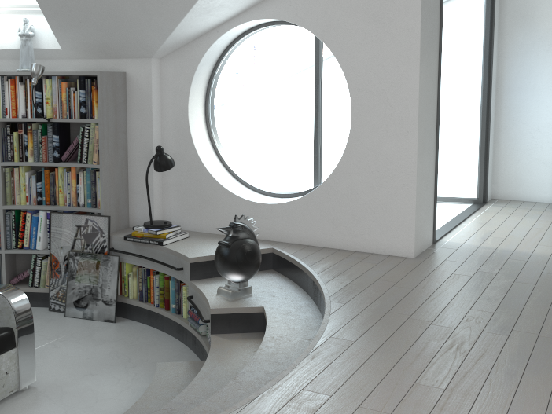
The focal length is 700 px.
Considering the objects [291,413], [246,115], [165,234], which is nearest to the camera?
[291,413]

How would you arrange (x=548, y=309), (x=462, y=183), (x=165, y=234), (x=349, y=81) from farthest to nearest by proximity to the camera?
1. (x=462, y=183)
2. (x=165, y=234)
3. (x=349, y=81)
4. (x=548, y=309)

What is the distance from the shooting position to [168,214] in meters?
6.10

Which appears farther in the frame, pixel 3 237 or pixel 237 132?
pixel 237 132

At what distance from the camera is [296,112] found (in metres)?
25.6

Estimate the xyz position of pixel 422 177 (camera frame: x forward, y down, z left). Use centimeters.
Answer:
(518, -22, -108)

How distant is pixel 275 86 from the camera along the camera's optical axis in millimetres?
25676

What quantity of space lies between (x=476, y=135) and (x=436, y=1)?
24441 mm

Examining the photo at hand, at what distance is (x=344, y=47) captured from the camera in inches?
202

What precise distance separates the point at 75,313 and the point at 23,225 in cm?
90

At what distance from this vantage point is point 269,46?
36.3 metres

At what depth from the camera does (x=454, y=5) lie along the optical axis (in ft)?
92.0

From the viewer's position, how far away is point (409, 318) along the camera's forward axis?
12.6 ft

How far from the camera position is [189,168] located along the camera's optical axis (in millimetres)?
5929

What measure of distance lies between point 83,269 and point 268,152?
20.3 meters

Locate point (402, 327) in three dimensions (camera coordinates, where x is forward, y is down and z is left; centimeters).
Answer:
(370, 63, -66)

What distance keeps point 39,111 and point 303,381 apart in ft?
12.7

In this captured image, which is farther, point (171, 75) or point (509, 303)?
point (171, 75)

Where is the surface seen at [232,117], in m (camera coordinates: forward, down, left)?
(26.06, -3.38, 1.64)

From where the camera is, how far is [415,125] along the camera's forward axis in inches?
196

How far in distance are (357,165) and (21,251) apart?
3.03m

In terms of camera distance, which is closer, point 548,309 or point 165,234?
point 548,309

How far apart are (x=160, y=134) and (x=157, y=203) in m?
0.60
